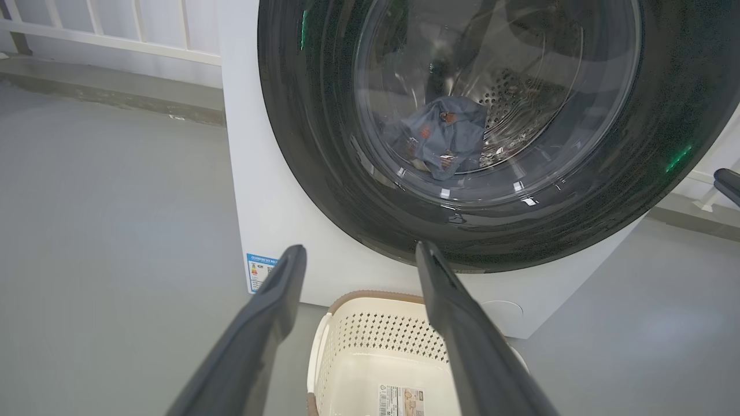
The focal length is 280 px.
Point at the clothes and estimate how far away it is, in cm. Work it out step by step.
Location: (445, 136)
Edges: (426, 105), (458, 169)
Size in pixels = √((458 − 426)² + (169 − 105)²) = 72 px
True size ≈ 10.9 cm
Depth = focal length × true size ÷ size in pixels = 280 × 10.9 ÷ 72 = 42.4 cm
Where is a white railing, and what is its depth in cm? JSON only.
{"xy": [119, 43], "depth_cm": 94.1}
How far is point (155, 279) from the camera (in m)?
0.52
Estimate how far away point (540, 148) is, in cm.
37.6
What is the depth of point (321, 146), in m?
0.33
